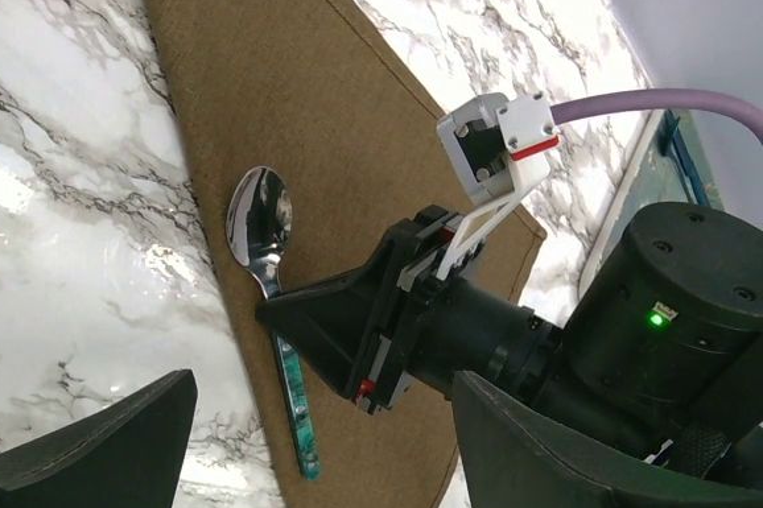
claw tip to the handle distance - 18.4cm
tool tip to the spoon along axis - 15.3cm
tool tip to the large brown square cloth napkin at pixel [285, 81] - 23.1cm
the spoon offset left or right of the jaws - left: 4.2cm
